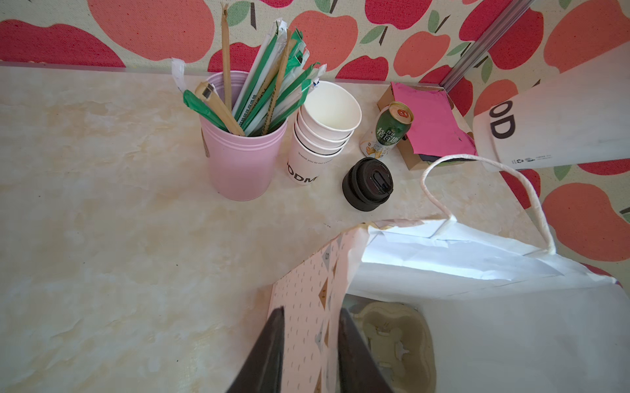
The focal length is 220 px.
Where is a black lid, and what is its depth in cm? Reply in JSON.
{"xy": [368, 183], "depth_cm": 40.5}
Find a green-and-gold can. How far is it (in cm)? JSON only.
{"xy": [381, 138], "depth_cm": 45.1}
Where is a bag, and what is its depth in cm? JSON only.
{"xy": [528, 320], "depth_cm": 21.3}
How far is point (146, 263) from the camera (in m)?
0.30
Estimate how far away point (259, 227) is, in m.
0.37
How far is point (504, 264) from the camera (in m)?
0.17
